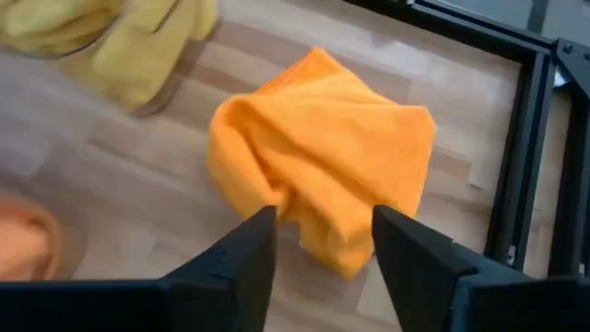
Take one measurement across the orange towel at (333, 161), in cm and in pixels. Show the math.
Physical size ≈ 16.5 cm
Edge pixels: (229, 99), (416, 211)
Apparent size = √((416 − 229)² + (211 − 99)²) = 218 px
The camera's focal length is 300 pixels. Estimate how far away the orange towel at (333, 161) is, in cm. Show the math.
Distance = focal length × physical size / apparent size = 300 × 16.5 / 218 = 22.7 cm
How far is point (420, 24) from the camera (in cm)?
30.1
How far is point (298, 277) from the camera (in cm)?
23.7
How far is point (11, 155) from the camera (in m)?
0.25
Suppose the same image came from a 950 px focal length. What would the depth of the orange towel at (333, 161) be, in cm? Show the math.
Distance = focal length × physical size / apparent size = 950 × 16.5 / 218 = 71.9 cm
